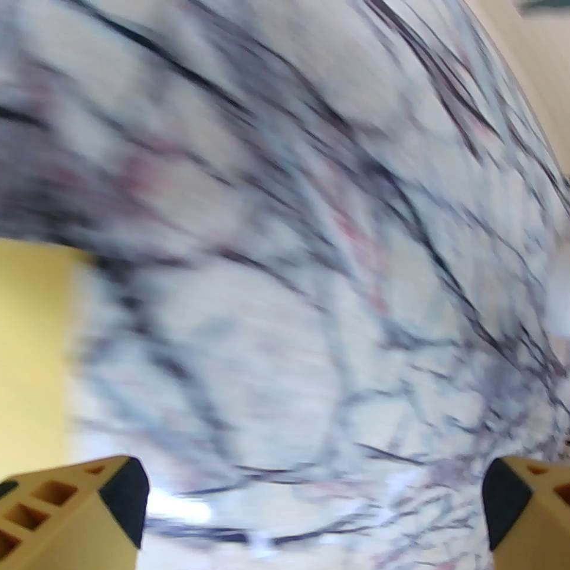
If this photo were printed and then turned round through a full circle, which side would the yellow paper at pixel <25, 288> be on, right or left?
A. right B. left
B. left

Would the left arm have the shorter reach to the yellow paper at pixel <25, 288>, if arms stood at the photo's left and right edges?
A. no B. yes
B. yes

